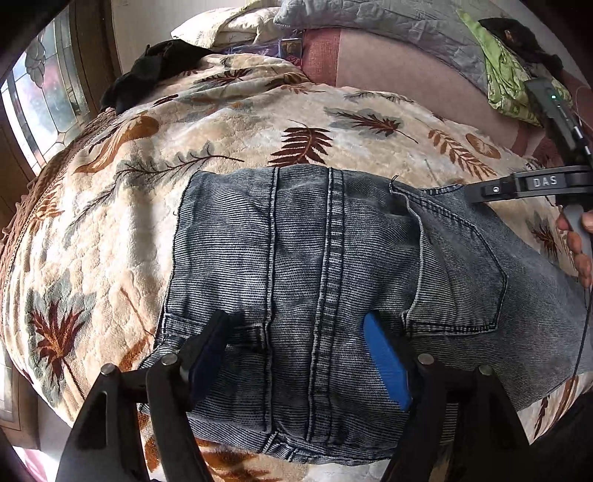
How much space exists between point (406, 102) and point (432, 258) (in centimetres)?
48.5

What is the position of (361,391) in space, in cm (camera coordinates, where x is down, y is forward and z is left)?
(6.5, 9.1, -3.2)

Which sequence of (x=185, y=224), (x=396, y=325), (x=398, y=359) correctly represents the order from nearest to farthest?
(x=398, y=359), (x=396, y=325), (x=185, y=224)

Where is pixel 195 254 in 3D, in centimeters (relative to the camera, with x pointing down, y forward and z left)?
(0.0, 12.0, 5.6)

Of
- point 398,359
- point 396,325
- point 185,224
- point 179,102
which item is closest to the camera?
point 398,359

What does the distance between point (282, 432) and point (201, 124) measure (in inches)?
12.38

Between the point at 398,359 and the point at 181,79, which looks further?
the point at 181,79

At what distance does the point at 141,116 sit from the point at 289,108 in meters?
0.236

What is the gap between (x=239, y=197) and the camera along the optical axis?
0.428ft

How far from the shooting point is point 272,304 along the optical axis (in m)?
0.109

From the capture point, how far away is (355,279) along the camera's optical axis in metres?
0.111

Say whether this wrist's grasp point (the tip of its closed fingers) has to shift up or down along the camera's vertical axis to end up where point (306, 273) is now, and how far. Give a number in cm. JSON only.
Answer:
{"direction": "up", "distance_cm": 2.5}

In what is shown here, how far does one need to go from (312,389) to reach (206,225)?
0.105 metres

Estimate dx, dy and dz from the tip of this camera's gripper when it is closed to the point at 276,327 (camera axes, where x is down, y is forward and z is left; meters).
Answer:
(0.000, -0.026, 0.009)

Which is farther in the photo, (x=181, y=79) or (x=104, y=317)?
(x=181, y=79)

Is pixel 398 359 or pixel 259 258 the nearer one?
pixel 398 359

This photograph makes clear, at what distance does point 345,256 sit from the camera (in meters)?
0.115

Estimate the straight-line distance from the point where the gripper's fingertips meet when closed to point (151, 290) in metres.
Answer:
0.099

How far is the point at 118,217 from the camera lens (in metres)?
0.161

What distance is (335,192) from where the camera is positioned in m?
0.134

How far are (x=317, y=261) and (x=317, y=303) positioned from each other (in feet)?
0.070

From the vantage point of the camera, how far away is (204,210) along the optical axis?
0.129 m

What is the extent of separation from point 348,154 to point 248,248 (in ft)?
0.623

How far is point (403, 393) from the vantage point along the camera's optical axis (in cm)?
6.1

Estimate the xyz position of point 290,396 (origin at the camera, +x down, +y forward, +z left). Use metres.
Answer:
(0.065, 0.090, 0.002)

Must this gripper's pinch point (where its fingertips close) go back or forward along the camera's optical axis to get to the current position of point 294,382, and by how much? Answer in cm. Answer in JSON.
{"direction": "back", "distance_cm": 3.6}

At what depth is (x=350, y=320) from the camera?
10.6 cm
